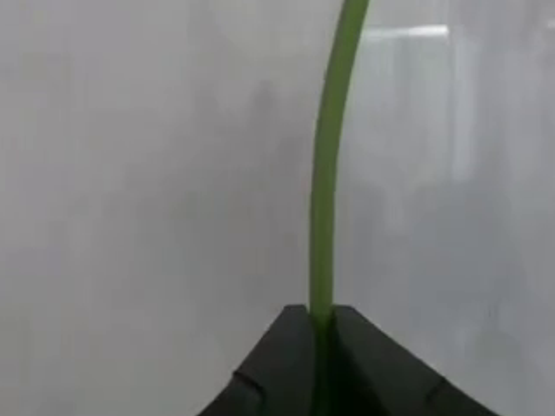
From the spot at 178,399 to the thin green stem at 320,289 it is 5.2 cm.
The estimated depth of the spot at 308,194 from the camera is 14.9 cm.
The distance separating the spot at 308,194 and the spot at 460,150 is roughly 4.1 cm.
